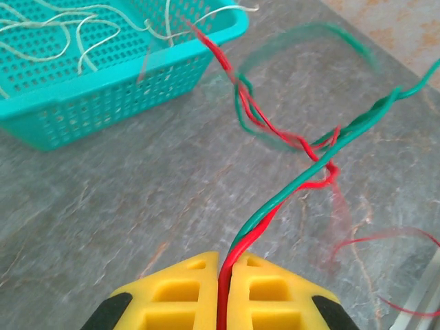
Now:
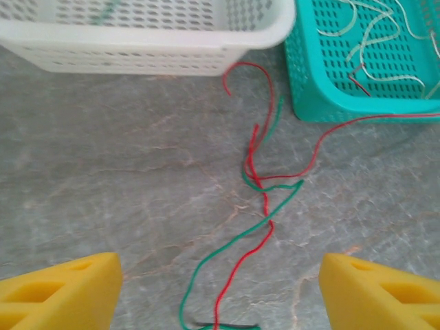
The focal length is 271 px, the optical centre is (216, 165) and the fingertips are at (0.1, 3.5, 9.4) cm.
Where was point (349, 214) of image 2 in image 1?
[142, 216]
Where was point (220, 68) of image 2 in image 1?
out of view
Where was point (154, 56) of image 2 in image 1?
out of view
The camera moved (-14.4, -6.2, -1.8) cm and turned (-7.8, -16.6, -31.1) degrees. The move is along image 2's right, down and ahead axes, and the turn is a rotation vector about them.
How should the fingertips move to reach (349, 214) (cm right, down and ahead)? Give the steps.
Same point in image 1: (142, 216)
Lens distortion: small
With the camera's turn undone = (142, 216) rotated by (7.8, 16.6, 31.1) degrees = (214, 156)
Shift in x = 214 - 349 = -135 px
Pixels from centre = 214 - 216 = -2 px
Depth = (focal length × move right - pixels from centre × move ahead) / shift = (271 × (-14.4) - (-2) × (-1.8)) / (-135) = (-3902.4 - 3.6) / (-135) = -3906 / (-135) = 28.9 cm
Right of the camera = (x - centre x) × depth / focal length = (349 - 216) × 28.9 / 271 = 14.2 cm
Down from the camera = (y - centre y) × depth / focal length = (214 - 165) × 28.9 / 271 = 5.2 cm
Offset = (right, down, depth) - fingertips = (14.2, 5.2, 28.9) - (0.1, 3.5, 9.4) = (14.1, 1.7, 19.5) cm
Between the fingers? no
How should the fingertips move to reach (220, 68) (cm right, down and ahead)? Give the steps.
Same point in image 1: out of view, so can't triangulate
Depth ≈ 26.8 cm
Right of the camera = (x - centre x) × depth / focal length = (220 - 216) × 26.8 / 271 = 0.4 cm
Down from the camera = (y - centre y) × depth / focal length = (68 - 165) × 26.8 / 271 = -9.6 cm
Offset = (right, down, depth) - fingertips = (0.4, -9.6, 26.8) - (0.1, 3.5, 9.4) = (0.3, -13.1, 17.4) cm
Between the fingers? no
